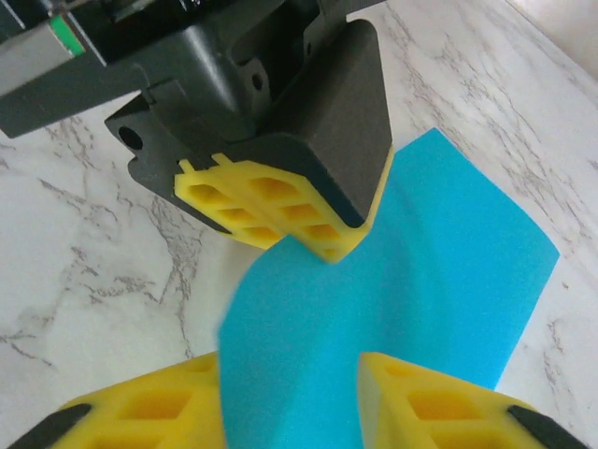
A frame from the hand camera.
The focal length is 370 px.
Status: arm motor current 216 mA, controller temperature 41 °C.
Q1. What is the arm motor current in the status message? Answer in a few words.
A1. 216 mA

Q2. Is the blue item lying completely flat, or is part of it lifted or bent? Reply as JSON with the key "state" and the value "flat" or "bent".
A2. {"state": "bent"}

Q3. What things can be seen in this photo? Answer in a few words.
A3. Blue sheet, black and yellow grippers, marbled surface

Q4. Relative to the surface at (452, 217), how far back does the surface at (393, 124) sit?
A4. 3.4 centimeters

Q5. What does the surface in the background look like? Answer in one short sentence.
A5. It is a white surface with grey marble-like veins.

